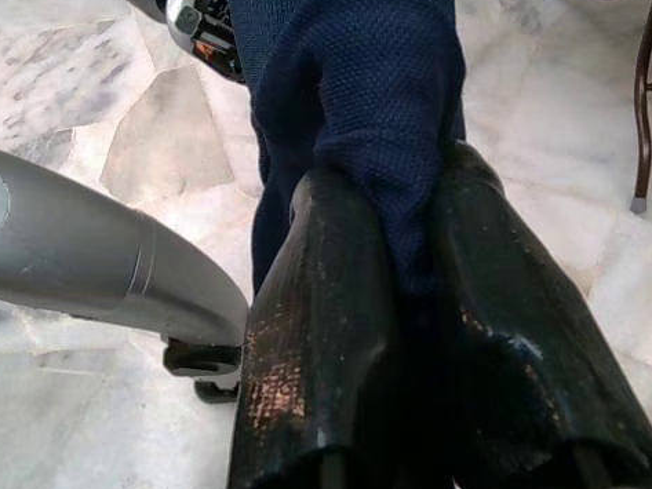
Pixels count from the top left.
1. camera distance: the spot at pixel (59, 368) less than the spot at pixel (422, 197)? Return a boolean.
False
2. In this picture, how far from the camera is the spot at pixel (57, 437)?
0.880 metres
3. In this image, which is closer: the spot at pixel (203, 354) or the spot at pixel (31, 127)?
The spot at pixel (203, 354)
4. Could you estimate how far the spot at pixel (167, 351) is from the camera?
0.533 metres
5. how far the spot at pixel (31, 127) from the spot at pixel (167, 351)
0.823 metres
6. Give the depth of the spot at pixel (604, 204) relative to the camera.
1.003 metres
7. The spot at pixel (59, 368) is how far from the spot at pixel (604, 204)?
0.988 metres
